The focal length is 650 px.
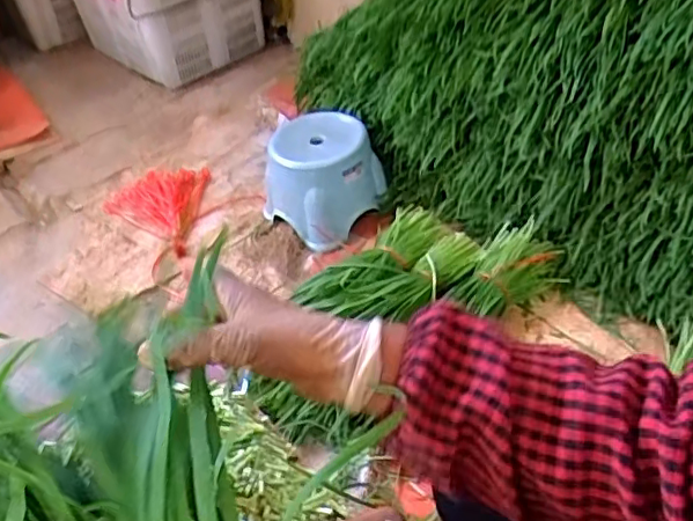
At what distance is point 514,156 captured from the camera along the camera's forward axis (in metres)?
1.083

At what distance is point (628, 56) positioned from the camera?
92.2cm

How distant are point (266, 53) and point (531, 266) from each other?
101.9cm

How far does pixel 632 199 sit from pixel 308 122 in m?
0.595

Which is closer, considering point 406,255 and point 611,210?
point 611,210

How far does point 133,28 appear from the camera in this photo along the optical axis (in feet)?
5.265

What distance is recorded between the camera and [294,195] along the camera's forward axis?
4.132ft

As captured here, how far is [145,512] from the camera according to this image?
0.334 metres

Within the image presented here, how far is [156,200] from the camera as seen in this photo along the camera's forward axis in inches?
54.00

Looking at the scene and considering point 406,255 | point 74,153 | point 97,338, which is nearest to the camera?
point 97,338

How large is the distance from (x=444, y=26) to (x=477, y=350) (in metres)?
0.885

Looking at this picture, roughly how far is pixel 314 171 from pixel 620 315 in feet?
1.911

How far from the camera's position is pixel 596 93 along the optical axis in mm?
969

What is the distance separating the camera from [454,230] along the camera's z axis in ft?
4.012

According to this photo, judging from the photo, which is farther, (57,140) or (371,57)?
(57,140)

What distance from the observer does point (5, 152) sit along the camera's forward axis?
1.559 meters

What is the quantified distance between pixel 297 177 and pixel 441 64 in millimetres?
325

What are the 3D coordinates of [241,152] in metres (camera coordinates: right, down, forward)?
(-0.248, -0.254, 1.514)

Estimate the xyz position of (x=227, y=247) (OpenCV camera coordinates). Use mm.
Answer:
(-240, -27, 1293)

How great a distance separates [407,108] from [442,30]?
147 mm

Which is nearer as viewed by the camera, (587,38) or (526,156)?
(587,38)

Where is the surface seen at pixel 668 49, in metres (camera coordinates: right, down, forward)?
(0.425, -0.280, 0.885)

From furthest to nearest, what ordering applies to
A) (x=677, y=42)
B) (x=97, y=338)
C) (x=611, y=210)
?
(x=611, y=210) > (x=677, y=42) > (x=97, y=338)
